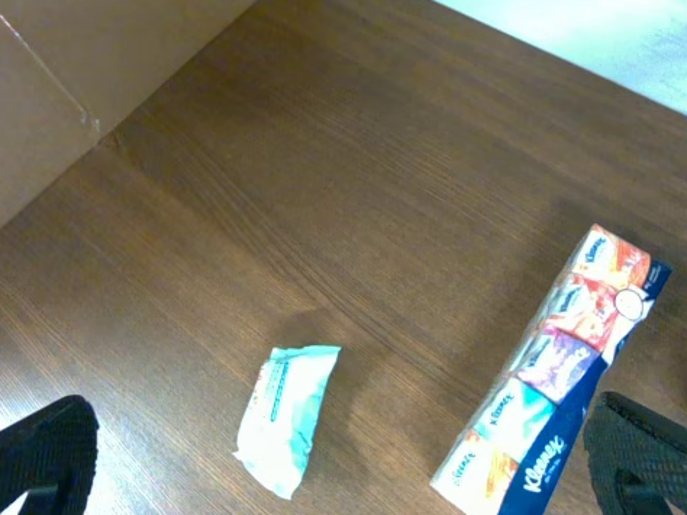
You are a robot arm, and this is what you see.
Which direction, right or left as seen by the camera, moves the long Kleenex tissue pack at <497, 473> horizontally farther from the small white-and-teal wipes pack at <281, 412>?
right
If a strip of tape covers one side edge of the picture far enough to hide the small white-and-teal wipes pack at <281, 412> but not the long Kleenex tissue pack at <497, 473>, which edge is it on: right or left?
left
